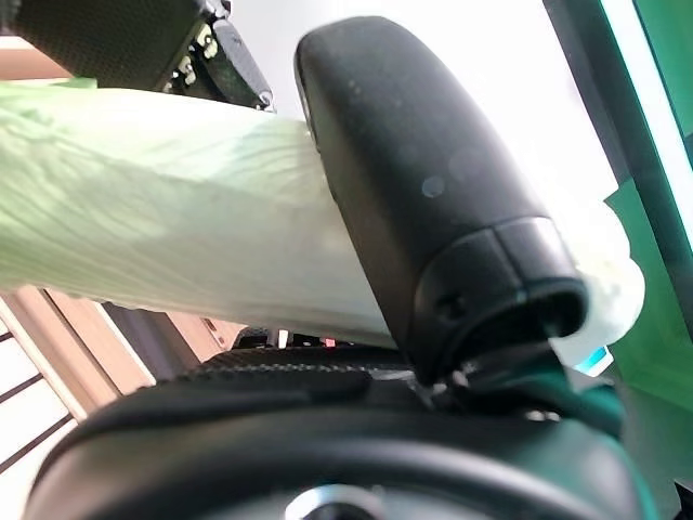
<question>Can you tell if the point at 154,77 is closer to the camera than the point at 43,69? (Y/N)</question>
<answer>Y</answer>
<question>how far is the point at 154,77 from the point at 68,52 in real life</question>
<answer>4.3 centimeters</answer>
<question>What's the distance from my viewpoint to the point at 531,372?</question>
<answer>5.4 centimeters</answer>
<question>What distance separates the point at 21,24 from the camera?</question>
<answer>15.2 centimeters</answer>
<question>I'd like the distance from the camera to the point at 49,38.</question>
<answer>15.5 centimeters</answer>
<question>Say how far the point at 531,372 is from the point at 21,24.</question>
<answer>24.6 centimeters</answer>
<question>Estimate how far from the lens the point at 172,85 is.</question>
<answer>16.8 centimeters</answer>
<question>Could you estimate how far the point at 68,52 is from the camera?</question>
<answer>16.1 centimeters</answer>
